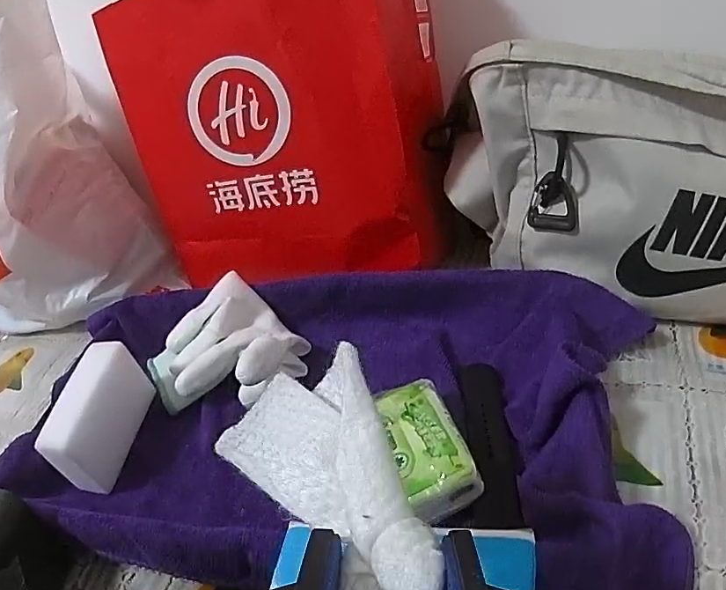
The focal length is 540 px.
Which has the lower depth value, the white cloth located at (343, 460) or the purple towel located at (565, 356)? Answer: white cloth
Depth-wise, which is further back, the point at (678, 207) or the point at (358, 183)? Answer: point at (358, 183)
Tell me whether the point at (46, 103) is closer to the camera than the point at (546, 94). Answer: No
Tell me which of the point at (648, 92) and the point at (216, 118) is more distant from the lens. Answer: point at (216, 118)
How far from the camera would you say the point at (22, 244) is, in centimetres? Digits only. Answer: 39.8
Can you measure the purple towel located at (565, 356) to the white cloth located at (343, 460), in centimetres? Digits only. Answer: 15.3
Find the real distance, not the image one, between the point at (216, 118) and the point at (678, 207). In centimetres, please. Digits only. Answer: 31.6
